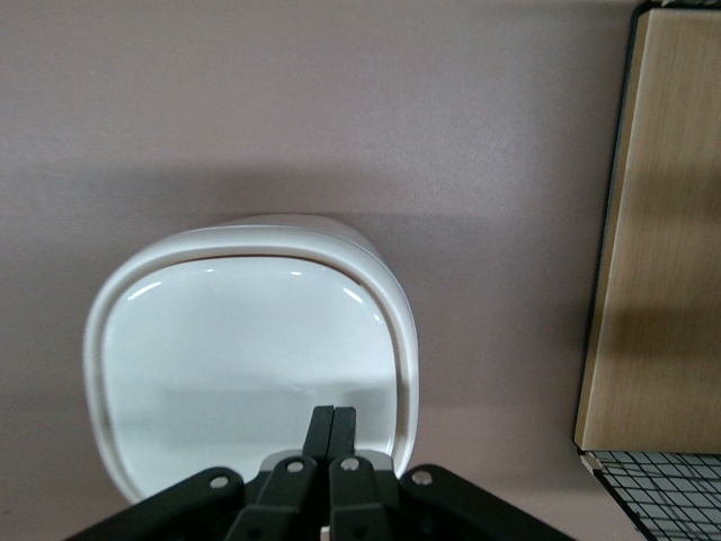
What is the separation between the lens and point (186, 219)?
29.0 cm

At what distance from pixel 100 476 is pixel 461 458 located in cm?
27.7

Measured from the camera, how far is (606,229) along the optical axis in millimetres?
291

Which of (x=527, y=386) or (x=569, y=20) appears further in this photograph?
(x=527, y=386)

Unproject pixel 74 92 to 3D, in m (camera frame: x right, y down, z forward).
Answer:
(-0.184, -0.113, 0.272)

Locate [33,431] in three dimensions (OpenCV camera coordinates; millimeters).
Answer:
(-248, 119, 320)

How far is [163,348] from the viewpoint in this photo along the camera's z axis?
162mm

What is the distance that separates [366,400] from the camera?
0.563 feet

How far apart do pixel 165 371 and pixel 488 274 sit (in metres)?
0.215

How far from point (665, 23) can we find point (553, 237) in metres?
0.139

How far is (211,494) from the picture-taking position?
9.8cm

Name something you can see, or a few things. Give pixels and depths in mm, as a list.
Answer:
- flat lid [242, 355]: 165 mm

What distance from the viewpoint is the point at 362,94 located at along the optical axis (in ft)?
0.904

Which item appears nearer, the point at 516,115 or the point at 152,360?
the point at 152,360

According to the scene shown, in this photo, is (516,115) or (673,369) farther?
(673,369)

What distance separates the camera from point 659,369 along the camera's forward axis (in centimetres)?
30.1

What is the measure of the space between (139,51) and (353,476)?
284 millimetres

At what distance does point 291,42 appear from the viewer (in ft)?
0.881
